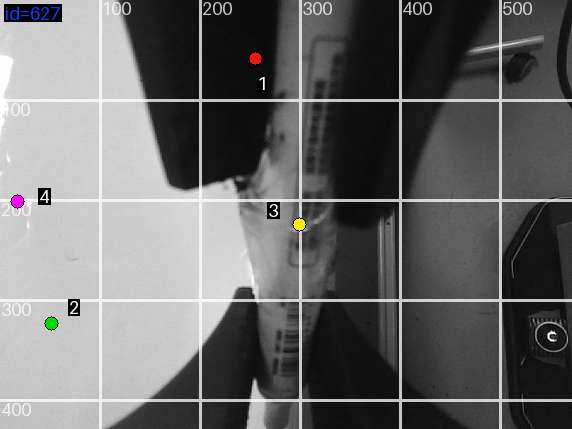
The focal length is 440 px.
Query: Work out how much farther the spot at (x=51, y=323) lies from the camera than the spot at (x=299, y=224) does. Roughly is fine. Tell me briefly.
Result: Just about 10 cm.
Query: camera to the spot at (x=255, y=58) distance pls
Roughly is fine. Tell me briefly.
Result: 6 cm.
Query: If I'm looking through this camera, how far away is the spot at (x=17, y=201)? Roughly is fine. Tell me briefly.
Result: Depth: 19 cm.
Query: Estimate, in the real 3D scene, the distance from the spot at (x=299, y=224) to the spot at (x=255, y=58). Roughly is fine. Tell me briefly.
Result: That's roughly 3 cm.
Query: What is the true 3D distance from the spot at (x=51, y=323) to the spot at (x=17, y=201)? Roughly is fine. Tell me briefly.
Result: My estimate is 5 cm.
